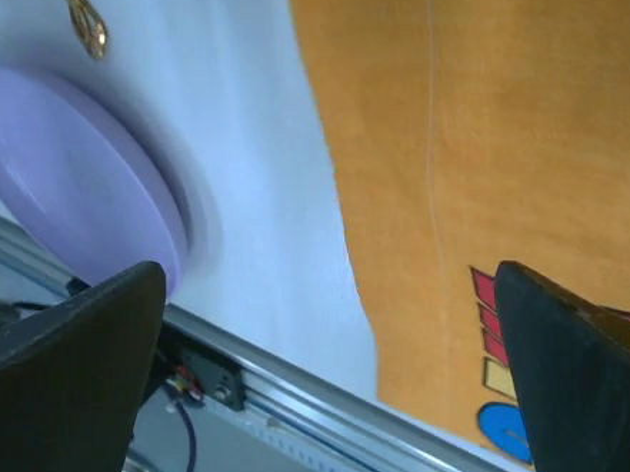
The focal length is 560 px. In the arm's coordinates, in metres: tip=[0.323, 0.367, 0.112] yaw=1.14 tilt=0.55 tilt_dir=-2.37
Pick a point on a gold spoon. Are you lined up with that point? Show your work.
Gold spoon: pixel (87, 20)
Where the gripper would land: (454, 106)
Offset right in the image ≈ -0.204 m
Offset up in the image ≈ -0.010 m (measured parallel to the ground, though from here the point appears above the landing spot)
Image right, in the arm's axes = (cos(yaw), sin(yaw)) = (cos(1.14), sin(1.14)) = (0.418, 0.909)
Image up, in the arm's axes = (-sin(yaw), cos(yaw)) = (-0.909, 0.418)
Move = offset right · image right + offset up · image up = -0.204 · (0.418, 0.909) + (-0.010) · (-0.909, 0.418) = (-0.076, -0.190) m
Goal = tip + move = (0.323, 0.367) + (-0.076, -0.190) = (0.247, 0.177) m
Distance to move = √((-0.076)² + (-0.190)²) = 0.205 m
Lined up (within 0.02 m)? 0.205 ≥ 0.02, so no
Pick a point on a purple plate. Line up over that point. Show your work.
Purple plate: pixel (65, 166)
Where the gripper would land: (454, 106)
Offset right in the image ≈ -0.284 m
Offset up in the image ≈ -0.139 m
Image right, in the arm's axes = (cos(yaw), sin(yaw)) = (cos(1.14), sin(1.14)) = (0.418, 0.909)
Image up, in the arm's axes = (-sin(yaw), cos(yaw)) = (-0.909, 0.418)
Move = offset right · image right + offset up · image up = -0.284 · (0.418, 0.909) + (-0.139) · (-0.909, 0.418) = (0.008, -0.316) m
Goal = tip + move = (0.323, 0.367) + (0.008, -0.316) = (0.331, 0.051) m
Distance to move = √(0.008² + (-0.316)²) = 0.316 m
Lined up to begin with (within 0.02 m)? 0.316 ≥ 0.02, so no
